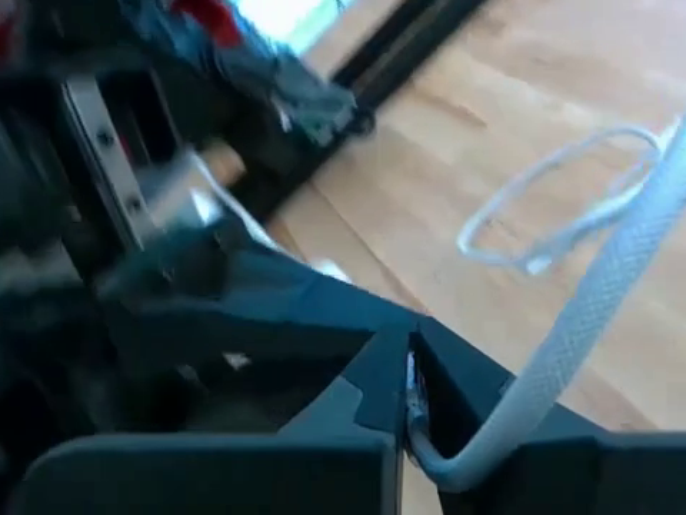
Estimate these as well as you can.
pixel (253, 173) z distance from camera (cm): 43.7
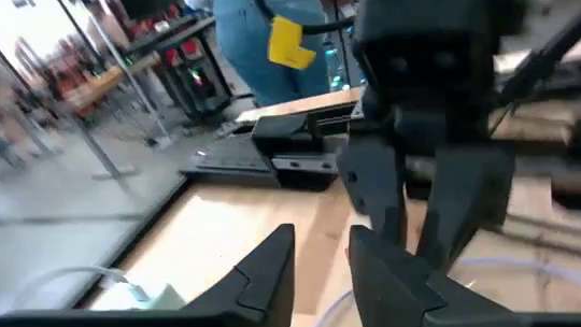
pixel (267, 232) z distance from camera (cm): 44.0
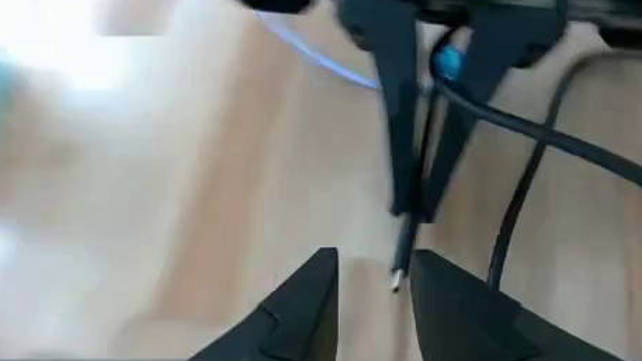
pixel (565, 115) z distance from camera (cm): 20.9
